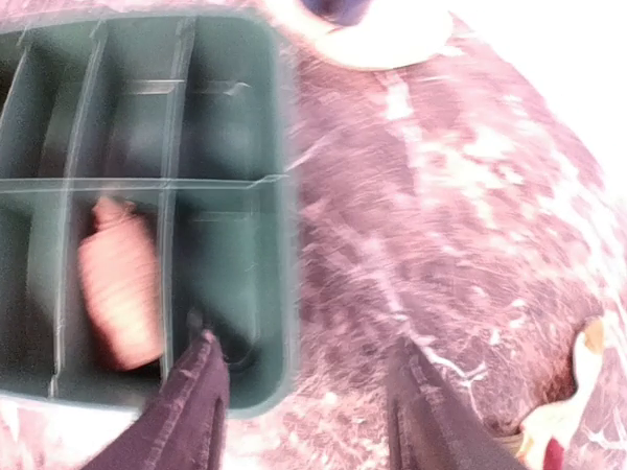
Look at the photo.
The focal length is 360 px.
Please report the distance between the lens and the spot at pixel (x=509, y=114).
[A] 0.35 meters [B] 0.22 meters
A
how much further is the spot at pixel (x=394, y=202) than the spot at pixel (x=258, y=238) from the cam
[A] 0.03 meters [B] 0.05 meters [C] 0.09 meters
B
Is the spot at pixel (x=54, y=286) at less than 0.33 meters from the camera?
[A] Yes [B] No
A
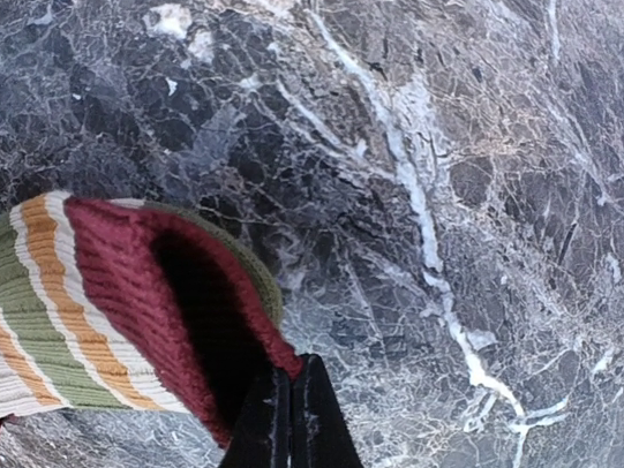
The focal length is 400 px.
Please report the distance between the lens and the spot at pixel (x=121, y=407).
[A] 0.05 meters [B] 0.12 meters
B
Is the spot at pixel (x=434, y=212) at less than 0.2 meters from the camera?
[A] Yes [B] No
A
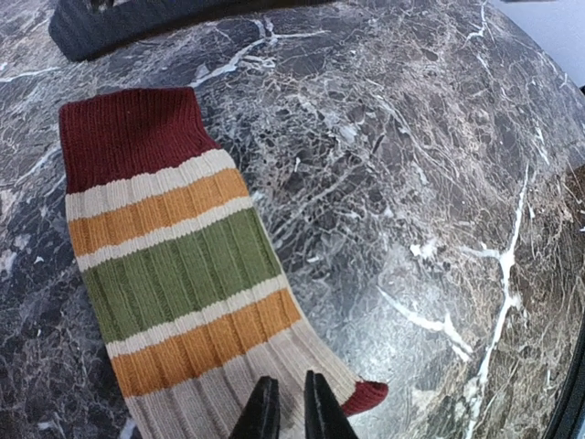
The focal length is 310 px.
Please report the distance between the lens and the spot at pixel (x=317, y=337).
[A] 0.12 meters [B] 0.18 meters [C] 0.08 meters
A
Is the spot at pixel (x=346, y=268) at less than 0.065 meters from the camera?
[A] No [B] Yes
A
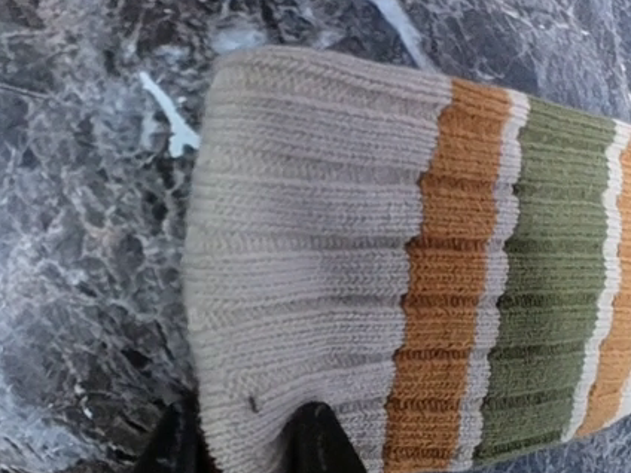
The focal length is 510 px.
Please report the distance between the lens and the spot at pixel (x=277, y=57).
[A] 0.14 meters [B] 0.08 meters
B
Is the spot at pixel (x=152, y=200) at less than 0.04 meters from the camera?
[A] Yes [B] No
B
